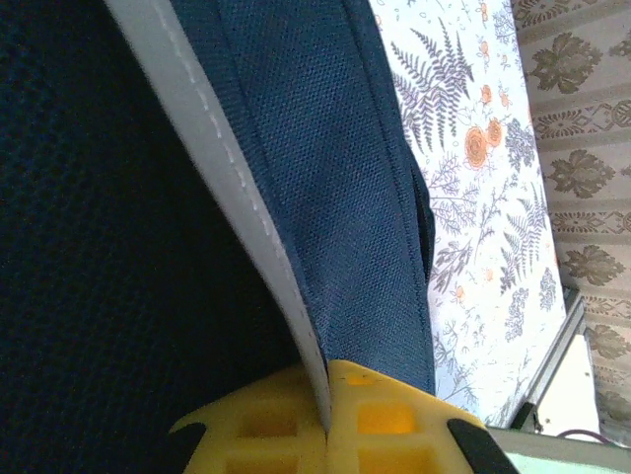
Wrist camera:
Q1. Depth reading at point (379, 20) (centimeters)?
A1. 27.7 cm

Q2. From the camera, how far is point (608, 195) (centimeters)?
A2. 48.6 cm

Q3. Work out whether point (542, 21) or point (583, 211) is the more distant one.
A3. point (583, 211)

